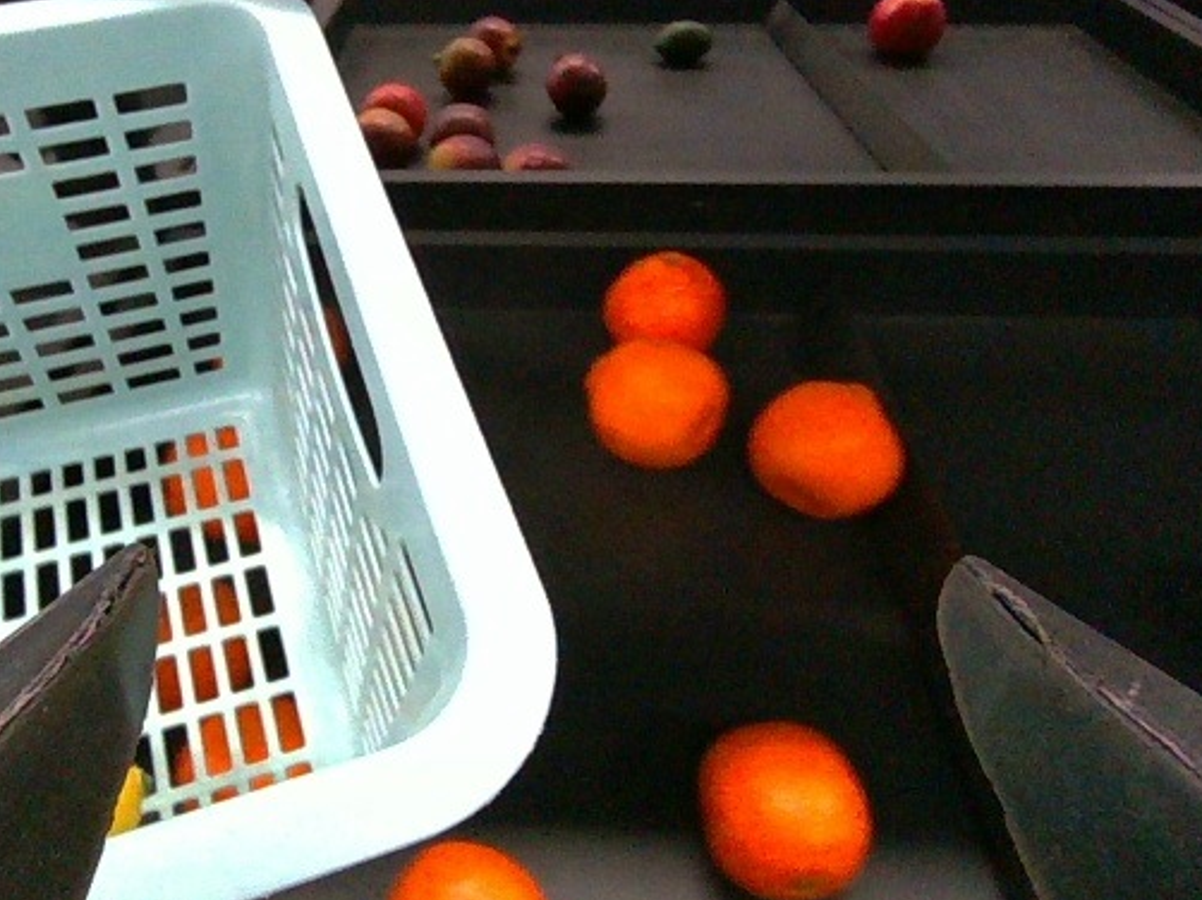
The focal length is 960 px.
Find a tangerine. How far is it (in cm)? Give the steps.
Pixel: (786, 805)
Edges: (700, 812), (870, 812)
Span in pixels = 870 - 700 = 170 px
Physical span ≈ 7.7 cm
Depth = focal length * physical span / span in pixels = 960 * 7.7 / 170 = 43.5 cm
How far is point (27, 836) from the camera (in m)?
0.075
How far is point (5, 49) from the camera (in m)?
0.310
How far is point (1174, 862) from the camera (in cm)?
7.1
